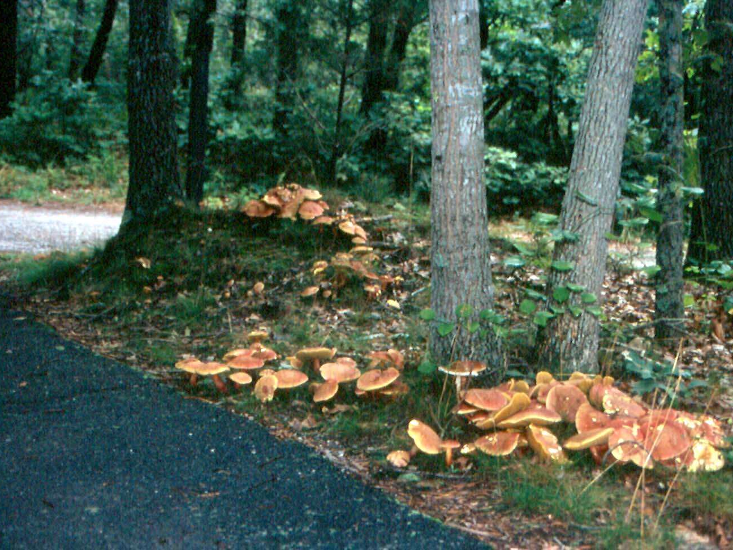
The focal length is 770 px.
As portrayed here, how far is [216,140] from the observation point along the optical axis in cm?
1744

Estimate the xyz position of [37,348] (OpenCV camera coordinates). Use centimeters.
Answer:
(-271, 61, 630)

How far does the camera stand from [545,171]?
14829 mm

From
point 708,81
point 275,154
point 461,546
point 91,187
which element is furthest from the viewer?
point 91,187

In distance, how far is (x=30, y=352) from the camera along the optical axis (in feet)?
20.3

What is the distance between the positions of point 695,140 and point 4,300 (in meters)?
7.55

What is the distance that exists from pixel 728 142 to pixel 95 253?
278 inches

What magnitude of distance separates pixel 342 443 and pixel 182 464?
994 millimetres

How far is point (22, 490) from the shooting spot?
3830 mm

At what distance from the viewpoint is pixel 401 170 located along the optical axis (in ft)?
47.2

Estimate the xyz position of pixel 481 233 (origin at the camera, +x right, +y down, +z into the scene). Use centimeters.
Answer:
(76, -27, 512)

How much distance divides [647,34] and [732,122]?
4.51 feet

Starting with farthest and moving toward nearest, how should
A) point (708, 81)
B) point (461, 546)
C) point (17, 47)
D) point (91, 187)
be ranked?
point (17, 47) → point (91, 187) → point (708, 81) → point (461, 546)

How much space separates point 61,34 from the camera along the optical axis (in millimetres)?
30070

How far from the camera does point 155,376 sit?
19.0 feet

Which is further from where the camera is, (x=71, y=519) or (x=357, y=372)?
(x=357, y=372)

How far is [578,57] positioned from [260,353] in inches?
445

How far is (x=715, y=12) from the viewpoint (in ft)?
27.2

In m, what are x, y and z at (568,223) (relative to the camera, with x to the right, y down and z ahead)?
(1.33, -0.34, 5.10)

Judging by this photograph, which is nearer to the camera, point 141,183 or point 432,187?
point 432,187

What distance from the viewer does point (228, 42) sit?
105ft

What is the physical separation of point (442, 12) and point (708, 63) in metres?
4.83

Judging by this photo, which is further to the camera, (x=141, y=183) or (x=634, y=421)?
(x=141, y=183)
